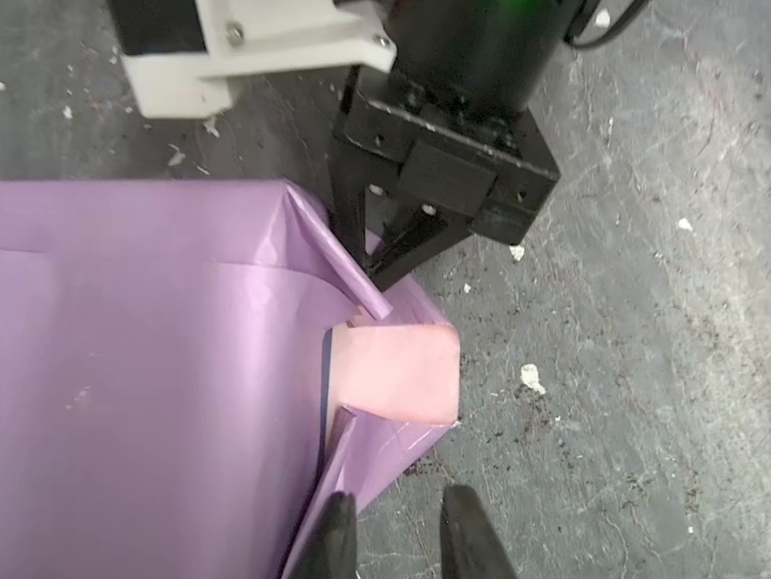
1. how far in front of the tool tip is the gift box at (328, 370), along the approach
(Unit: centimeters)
about 11.4 centimeters
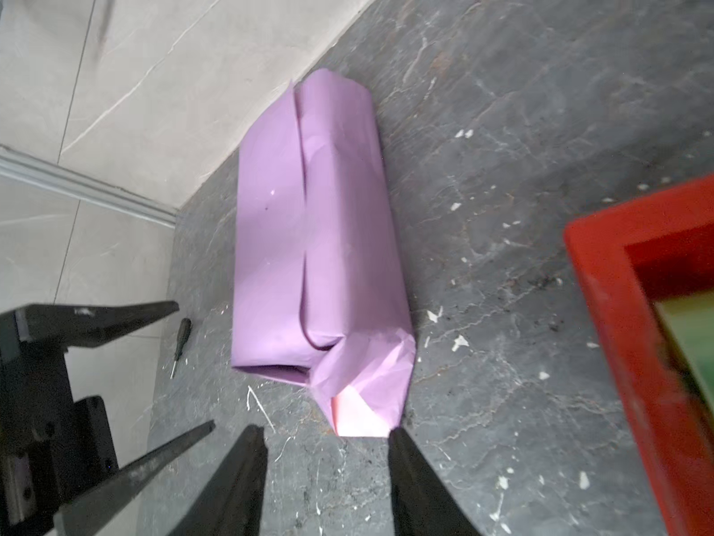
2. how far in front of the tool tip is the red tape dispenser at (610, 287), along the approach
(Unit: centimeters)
about 2.5 centimeters
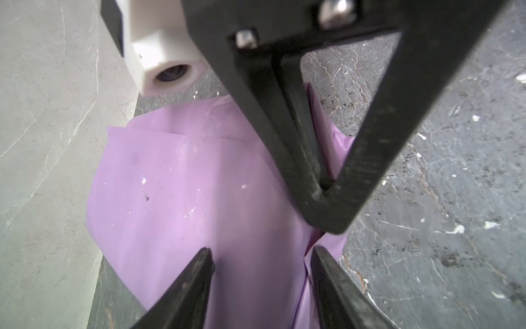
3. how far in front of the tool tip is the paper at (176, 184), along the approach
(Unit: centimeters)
about 4.1 centimeters
